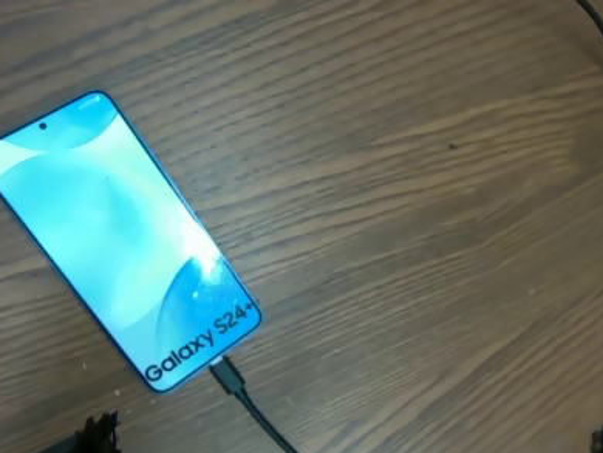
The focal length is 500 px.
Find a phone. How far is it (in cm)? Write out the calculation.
Position in the image: (119, 240)
Edges: (34, 120), (217, 358)
Apparent size = sqrt((217 - 34)^2 + (358 - 120)^2) = 300 px
Actual size ≈ 15.7 cm
Depth = focal length * actual size / apparent size = 500 * 15.7 / 300 = 26.2 cm
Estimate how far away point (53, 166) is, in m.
0.261
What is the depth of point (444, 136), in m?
0.351
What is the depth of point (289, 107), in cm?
31.2
